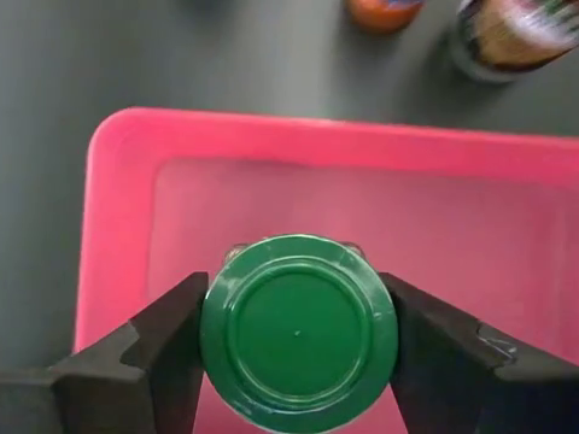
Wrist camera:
> am i right that the green-lidded spice jar seen at (298, 332) is further from camera than the red bin seen at (495, 206)
Reply YES or NO.
NO.
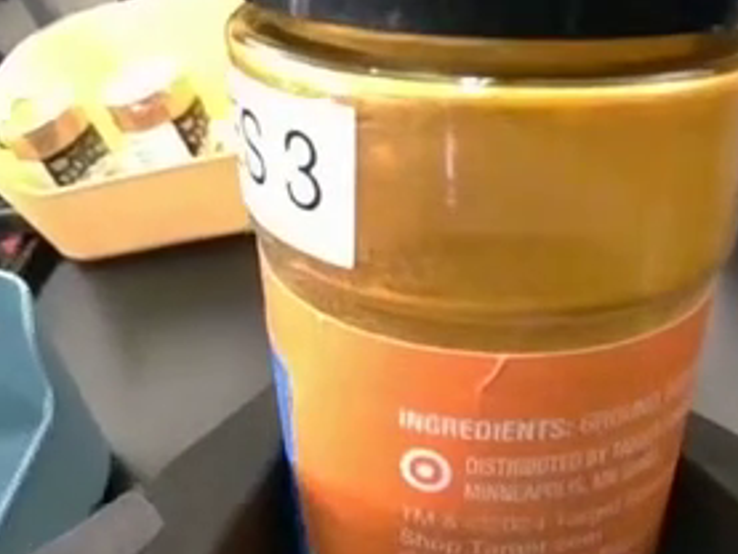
> am i right that the spot at (17, 262) is further from camera than the spot at (491, 113)
Reply YES or NO.
YES.
